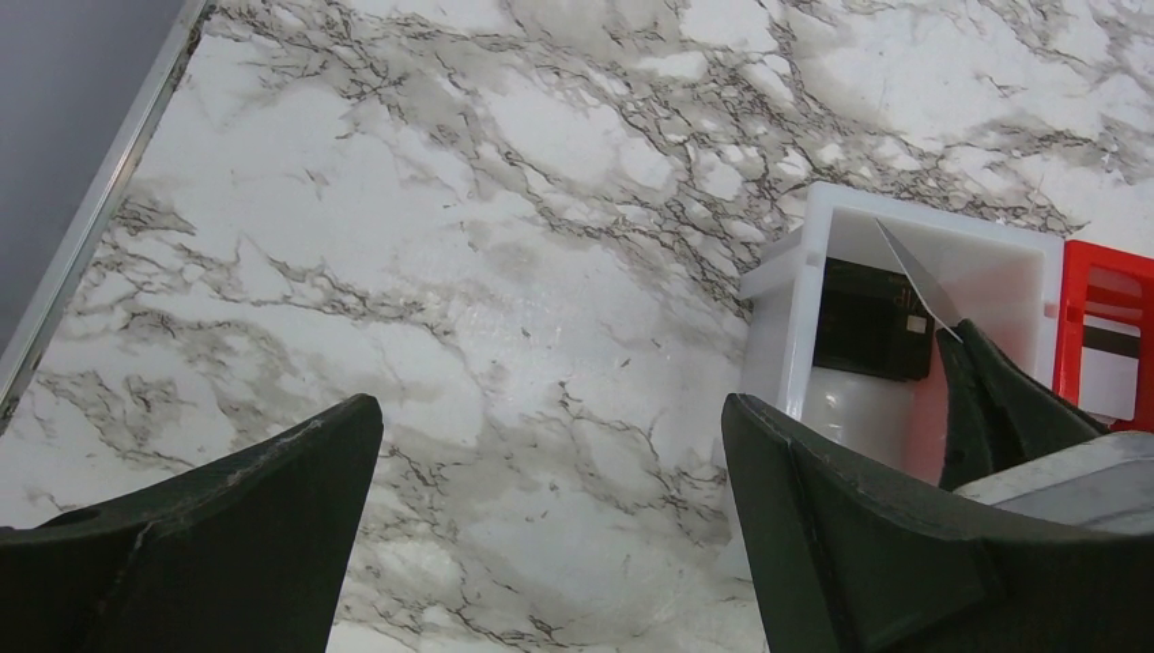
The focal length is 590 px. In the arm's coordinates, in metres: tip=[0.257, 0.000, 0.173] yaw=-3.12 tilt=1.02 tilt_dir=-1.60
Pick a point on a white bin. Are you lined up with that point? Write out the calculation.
White bin: pixel (995, 264)
Spot straight below the gripper: (536, 415)
Error right in the image ≈ 0.215 m
Error up in the image ≈ 0.070 m
Image right, in the arm's axes = (cos(yaw), sin(yaw)) = (cos(-3.12), sin(-3.12)) = (-1.000, -0.022)
Image up, in the arm's axes = (-sin(yaw), cos(yaw)) = (0.022, -1.000)
Move = error right × image right + error up × image up = 0.215 × (-1.000, -0.022) + 0.070 × (0.022, -1.000) = (-0.213, -0.075) m
Goal = tip + move = (0.257, 0.000) + (-0.213, -0.075) = (0.044, -0.075) m
Length of the move = √((-0.213)² + (-0.075)²) = 0.226 m
Lined up (within 0.02 m)? 0.226 ≥ 0.02, so no
